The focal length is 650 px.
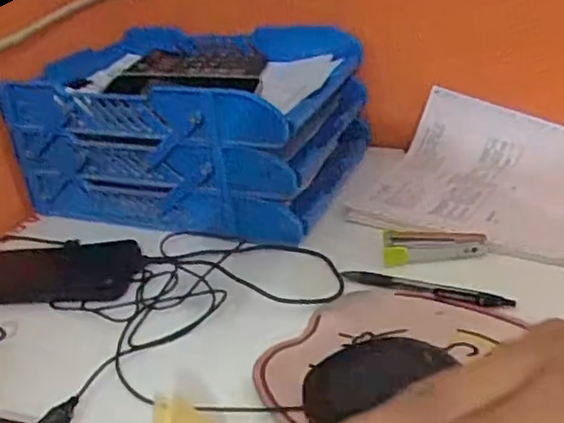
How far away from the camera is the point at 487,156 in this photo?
749 mm

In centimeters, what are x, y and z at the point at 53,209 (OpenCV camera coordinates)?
(-25.9, -0.3, 73.2)

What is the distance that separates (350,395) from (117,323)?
22.5 centimetres

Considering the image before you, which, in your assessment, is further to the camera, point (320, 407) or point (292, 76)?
point (292, 76)

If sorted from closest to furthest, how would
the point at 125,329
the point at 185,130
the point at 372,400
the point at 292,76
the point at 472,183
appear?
the point at 372,400 < the point at 125,329 < the point at 185,130 < the point at 472,183 < the point at 292,76

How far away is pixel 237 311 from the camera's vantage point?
0.52 metres

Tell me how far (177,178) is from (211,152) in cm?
5.8

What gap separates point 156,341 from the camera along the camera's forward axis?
513 millimetres

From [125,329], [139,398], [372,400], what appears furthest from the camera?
[125,329]

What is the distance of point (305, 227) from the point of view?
640 millimetres

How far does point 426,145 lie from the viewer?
77.4 cm

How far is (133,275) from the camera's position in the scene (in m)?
0.62

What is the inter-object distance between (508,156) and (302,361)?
1.307 feet

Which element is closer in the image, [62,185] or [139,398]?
[139,398]

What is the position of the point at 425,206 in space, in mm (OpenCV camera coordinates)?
(149, -5, 673)

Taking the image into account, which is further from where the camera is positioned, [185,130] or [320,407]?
[185,130]

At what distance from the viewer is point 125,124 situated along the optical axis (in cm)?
65.1

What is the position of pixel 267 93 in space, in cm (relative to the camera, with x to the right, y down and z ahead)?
(-1.6, -13.4, 73.1)

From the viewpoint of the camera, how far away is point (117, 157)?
674 mm

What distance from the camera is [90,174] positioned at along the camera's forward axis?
0.70 metres

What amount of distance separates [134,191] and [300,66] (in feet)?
0.89

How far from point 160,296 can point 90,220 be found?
0.644 feet

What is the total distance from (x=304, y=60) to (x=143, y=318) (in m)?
0.41
